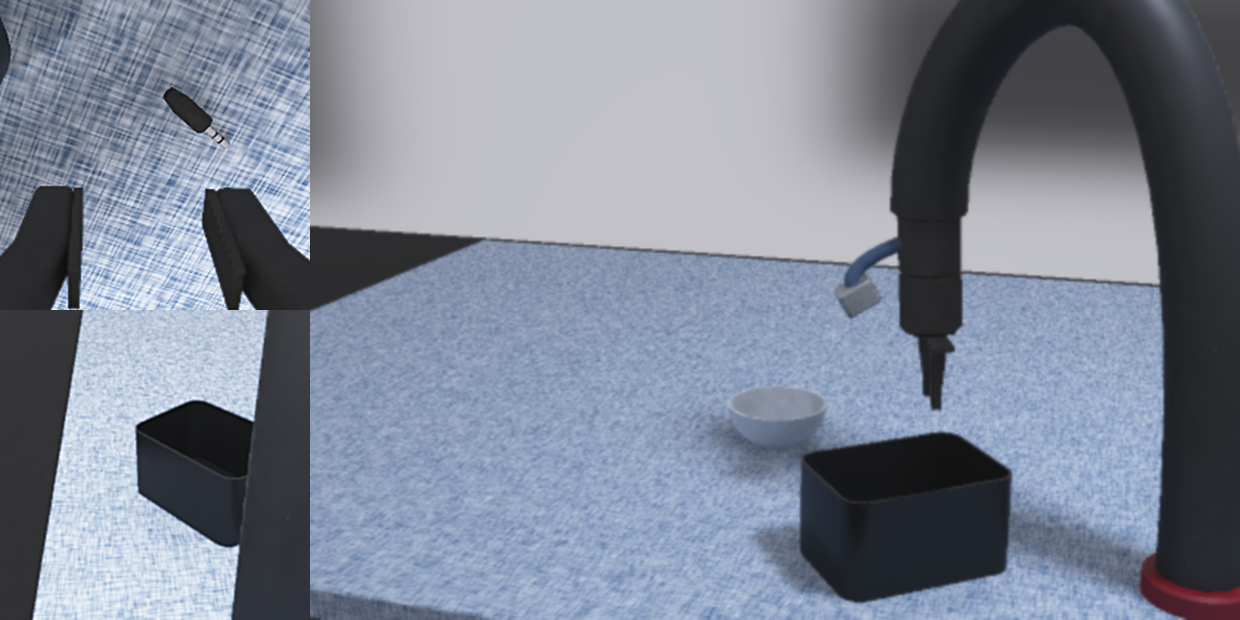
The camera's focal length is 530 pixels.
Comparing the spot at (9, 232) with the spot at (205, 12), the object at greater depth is the spot at (9, 232).
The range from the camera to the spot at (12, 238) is 23.8 cm.
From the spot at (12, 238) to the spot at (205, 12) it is 13.0 cm.
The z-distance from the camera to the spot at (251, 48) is 20.3 cm.
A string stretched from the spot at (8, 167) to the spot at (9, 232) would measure 3.5 cm.
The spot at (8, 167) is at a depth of 22.0 cm.
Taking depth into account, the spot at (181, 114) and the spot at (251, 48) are 3.6 cm apart.
